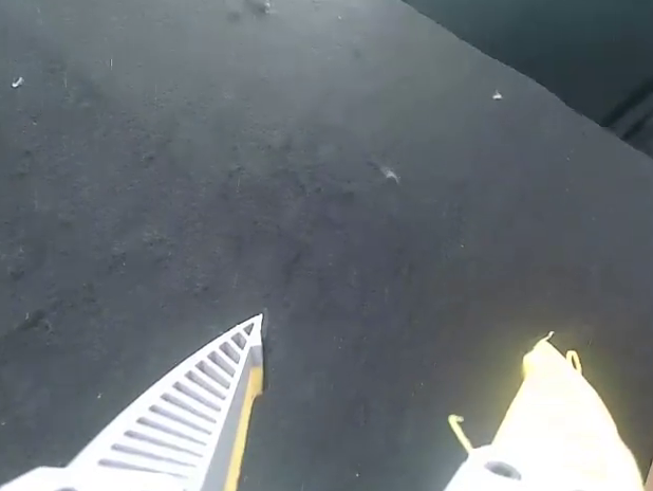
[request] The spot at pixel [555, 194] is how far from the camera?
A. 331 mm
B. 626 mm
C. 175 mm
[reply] A
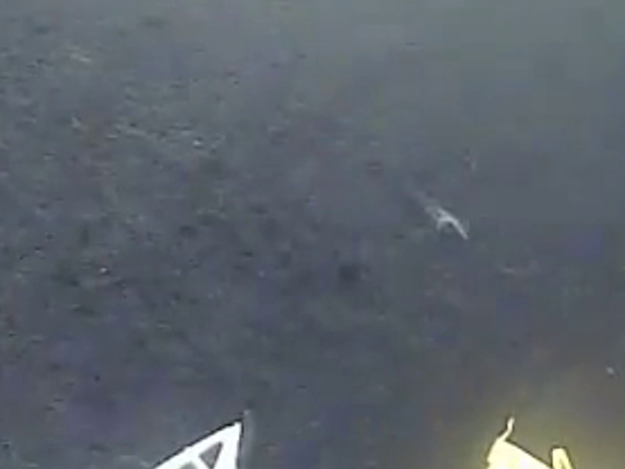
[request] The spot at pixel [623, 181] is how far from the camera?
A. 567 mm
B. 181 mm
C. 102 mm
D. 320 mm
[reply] D
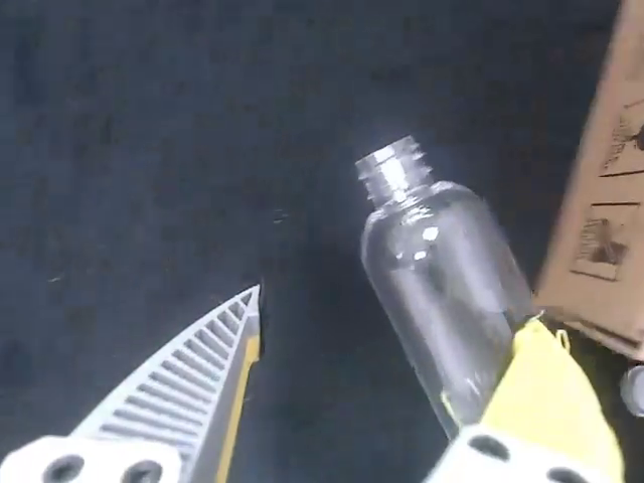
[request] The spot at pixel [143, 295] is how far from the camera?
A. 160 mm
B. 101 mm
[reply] A
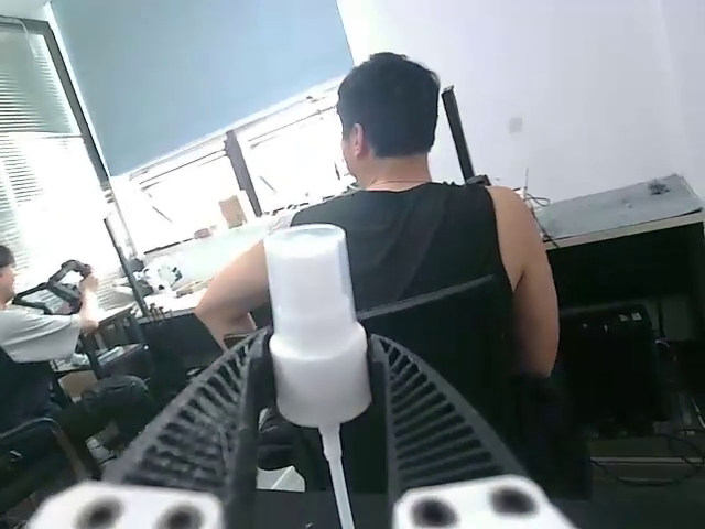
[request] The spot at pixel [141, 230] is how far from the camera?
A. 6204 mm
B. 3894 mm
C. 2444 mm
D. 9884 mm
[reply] C
